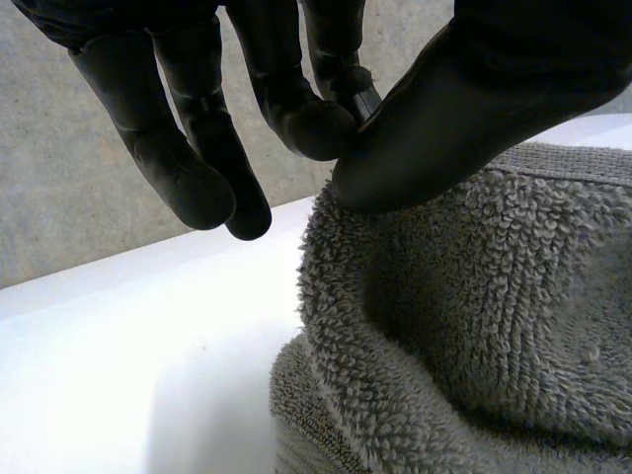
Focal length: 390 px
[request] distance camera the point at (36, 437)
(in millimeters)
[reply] ~253 mm
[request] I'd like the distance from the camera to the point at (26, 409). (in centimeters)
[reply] ~28.2 cm
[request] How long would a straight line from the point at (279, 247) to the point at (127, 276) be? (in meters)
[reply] ~0.204 m
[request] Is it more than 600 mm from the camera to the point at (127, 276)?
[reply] nope
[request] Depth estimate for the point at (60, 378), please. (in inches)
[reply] ~12.2 in
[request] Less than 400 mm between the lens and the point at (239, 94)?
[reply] nope
